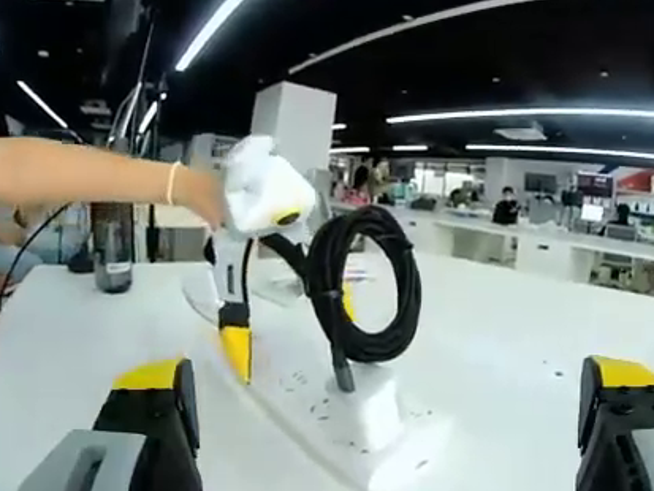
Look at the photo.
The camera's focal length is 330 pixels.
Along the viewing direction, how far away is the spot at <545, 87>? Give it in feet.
~10.6 feet
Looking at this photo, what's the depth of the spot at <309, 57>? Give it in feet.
~12.9 feet
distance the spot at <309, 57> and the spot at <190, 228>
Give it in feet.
~10.0 feet
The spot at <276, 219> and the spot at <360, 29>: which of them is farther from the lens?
The spot at <360, 29>
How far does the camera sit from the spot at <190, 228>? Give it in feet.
~6.9 feet
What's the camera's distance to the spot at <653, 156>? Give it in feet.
~9.8 feet
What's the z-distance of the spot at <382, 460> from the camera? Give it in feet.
~0.7 feet
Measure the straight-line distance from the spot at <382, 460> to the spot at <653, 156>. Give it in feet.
~18.3 feet
